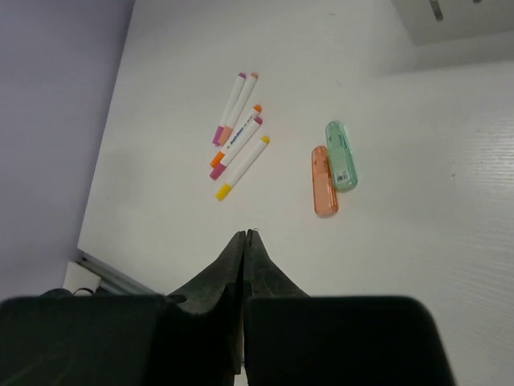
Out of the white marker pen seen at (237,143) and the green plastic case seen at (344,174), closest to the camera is the green plastic case.
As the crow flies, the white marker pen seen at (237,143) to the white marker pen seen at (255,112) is 5.3 centimeters.
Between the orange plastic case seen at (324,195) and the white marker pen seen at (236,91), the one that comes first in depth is the orange plastic case.
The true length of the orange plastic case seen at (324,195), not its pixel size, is 8.3 centimeters.
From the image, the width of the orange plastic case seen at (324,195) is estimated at 2.3 centimeters.
